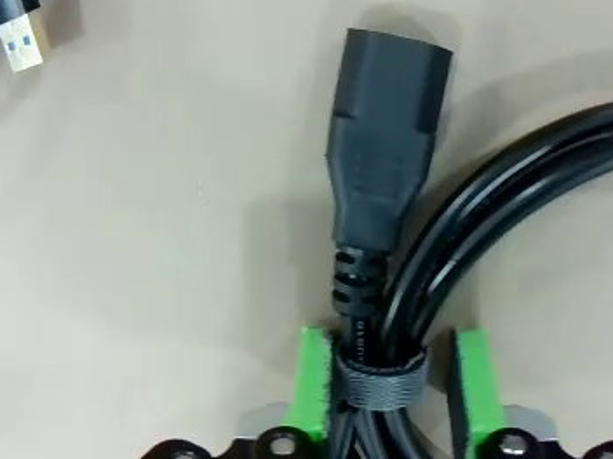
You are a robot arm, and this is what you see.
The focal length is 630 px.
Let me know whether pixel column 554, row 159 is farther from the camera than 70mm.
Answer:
Yes
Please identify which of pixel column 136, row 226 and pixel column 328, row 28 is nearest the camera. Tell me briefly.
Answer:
It looks like pixel column 328, row 28 is nearer.
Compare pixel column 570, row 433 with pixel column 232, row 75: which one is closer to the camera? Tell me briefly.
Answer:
The closer one is pixel column 232, row 75.
